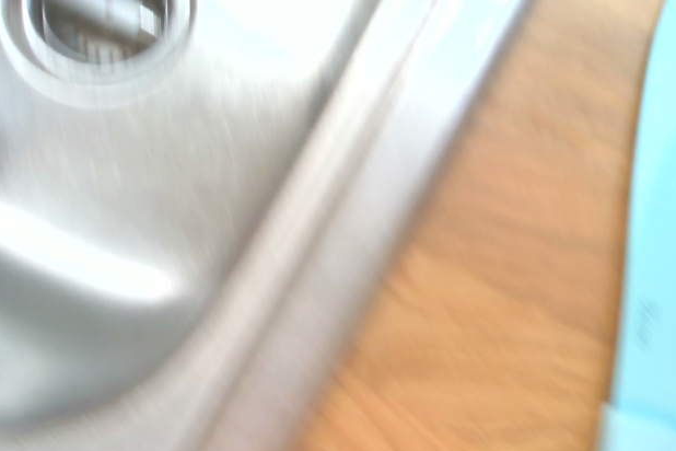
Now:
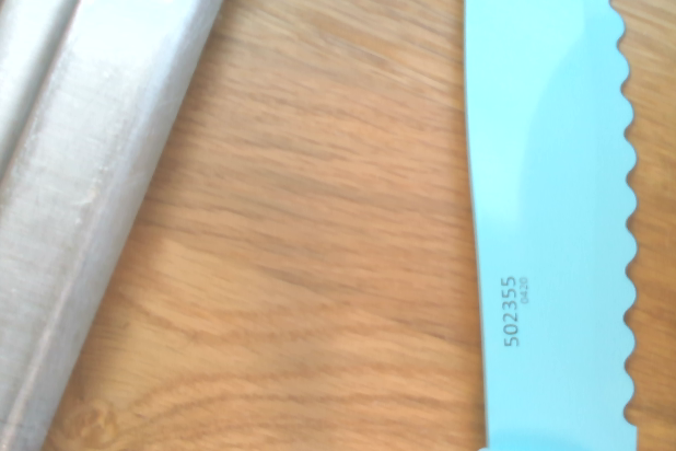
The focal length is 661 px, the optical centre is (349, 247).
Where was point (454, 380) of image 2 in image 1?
[591, 364]
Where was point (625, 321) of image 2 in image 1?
out of view
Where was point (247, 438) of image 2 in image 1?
[451, 381]
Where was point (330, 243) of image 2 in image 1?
[522, 264]
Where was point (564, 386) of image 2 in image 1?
[667, 379]
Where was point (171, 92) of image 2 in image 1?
[435, 155]
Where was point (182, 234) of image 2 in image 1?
[426, 246]
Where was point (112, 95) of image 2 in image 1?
[399, 155]
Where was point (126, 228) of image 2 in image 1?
[396, 239]
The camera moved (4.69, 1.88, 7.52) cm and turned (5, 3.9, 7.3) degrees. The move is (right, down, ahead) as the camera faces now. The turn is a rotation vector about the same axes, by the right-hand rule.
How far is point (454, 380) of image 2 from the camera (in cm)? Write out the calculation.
In image 1: (591, 364)
Lens distortion: small
Without the rotation = (591, 364) rotated by (-5, -3.9, -7.3) degrees = (561, 392)
Shift in x = 561 - 454 = 107 px
Pixels from centre = 561 - 349 = 212 px
Depth = (focal length * move right - pixels from centre * move ahead) / shift = (661 * 4.69 - 212 * 7.52) / 107 = (3100.09 - 1594.24) / 107 = 1505.85 / 107 = 14.1 cm
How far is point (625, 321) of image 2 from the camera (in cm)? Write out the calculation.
In image 1: out of view, so can't triangulate
Depth by eye ≈ 14.6 cm
